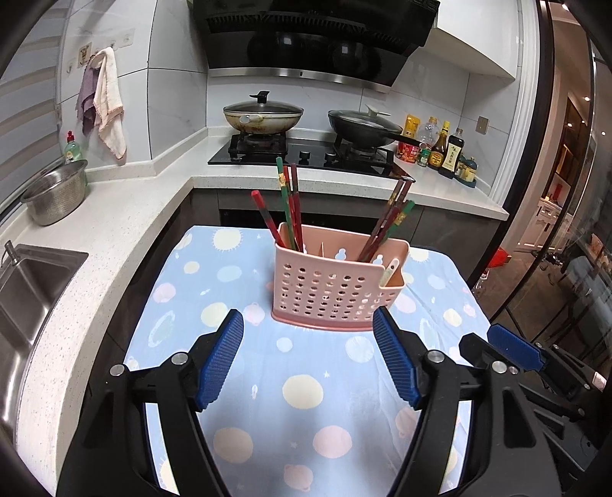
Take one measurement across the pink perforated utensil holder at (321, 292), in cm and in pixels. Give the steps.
Real span ≈ 17.5 cm
Edges: (274, 271), (401, 290)
Apparent span = sqrt((401 - 274)^2 + (290 - 271)^2) = 128 px
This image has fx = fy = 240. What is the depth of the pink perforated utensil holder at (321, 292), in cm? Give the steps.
Depth = focal length * real span / apparent span = 240 * 17.5 / 128 = 32.8 cm
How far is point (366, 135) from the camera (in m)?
0.80
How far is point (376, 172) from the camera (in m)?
0.80
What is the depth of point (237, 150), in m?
0.81
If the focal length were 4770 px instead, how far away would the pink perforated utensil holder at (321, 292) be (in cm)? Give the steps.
Depth = focal length * real span / apparent span = 4770 * 17.5 / 128 = 652.1 cm
